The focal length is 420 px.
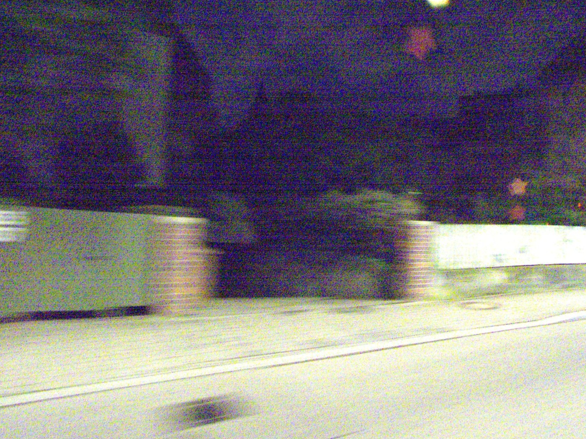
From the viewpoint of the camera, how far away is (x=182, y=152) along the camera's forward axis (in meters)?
25.8

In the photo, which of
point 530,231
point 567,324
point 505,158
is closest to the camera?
point 567,324

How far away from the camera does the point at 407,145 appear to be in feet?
49.3

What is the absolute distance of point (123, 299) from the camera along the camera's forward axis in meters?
6.48

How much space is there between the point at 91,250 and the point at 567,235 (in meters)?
11.0

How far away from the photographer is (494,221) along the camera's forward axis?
1173 cm

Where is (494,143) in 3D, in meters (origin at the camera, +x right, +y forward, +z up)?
(17.64, 35.80, 6.43)

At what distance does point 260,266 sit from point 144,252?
444 inches

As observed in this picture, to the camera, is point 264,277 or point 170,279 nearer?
point 170,279

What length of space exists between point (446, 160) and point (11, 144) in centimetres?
3543

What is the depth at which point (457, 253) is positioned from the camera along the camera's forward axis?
8.95m

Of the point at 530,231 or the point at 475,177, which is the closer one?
the point at 530,231

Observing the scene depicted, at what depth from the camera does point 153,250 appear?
6613 millimetres

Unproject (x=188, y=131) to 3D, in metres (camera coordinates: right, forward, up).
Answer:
(-6.16, 25.42, 5.06)

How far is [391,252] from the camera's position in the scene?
9.46 meters

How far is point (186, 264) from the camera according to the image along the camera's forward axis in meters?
6.63

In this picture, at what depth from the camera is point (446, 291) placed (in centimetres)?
872

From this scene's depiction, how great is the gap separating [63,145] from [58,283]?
8.52 m

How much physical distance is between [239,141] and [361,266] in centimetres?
2246

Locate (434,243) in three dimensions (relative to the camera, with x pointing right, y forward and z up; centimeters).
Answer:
(300, 869, -49)

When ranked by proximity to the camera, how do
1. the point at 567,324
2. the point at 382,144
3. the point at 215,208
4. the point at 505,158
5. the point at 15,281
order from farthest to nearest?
1. the point at 505,158
2. the point at 215,208
3. the point at 382,144
4. the point at 567,324
5. the point at 15,281

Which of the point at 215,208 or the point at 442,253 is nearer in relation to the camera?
the point at 442,253

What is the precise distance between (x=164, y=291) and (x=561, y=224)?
9.86 meters
